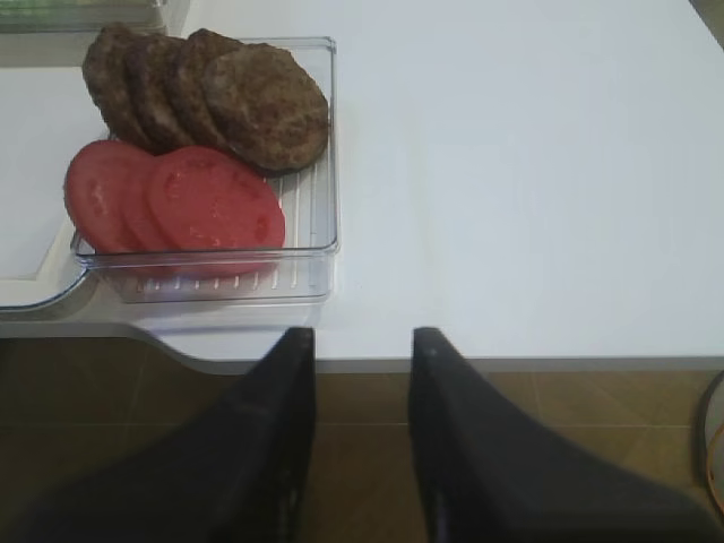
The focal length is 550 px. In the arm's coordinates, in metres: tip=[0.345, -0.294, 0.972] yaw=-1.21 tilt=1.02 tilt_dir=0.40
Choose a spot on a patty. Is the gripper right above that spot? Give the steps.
Patty: at (269, 110)
Spot straight below the gripper: (379, 518)
Offset right in the picture ≈ -0.066 m
Offset up in the picture ≈ 0.232 m
Picture right, in the arm's axes = (cos(yaw), sin(yaw)) = (cos(-1.21), sin(-1.21)) = (0.353, -0.936)
Picture up, in the arm's axes = (-sin(yaw), cos(yaw)) = (0.936, 0.353)
Move = offset right × picture right + offset up × picture up = -0.066 × (0.353, -0.936) + 0.232 × (0.936, 0.353) = (0.194, 0.144) m
Target = tip + move = (0.345, -0.294) + (0.194, 0.144) = (0.539, -0.150) m
Length of the move = √(0.194² + 0.144²) = 0.242 m
Lined up (within 0.02 m)? 0.242 ≥ 0.02, so no
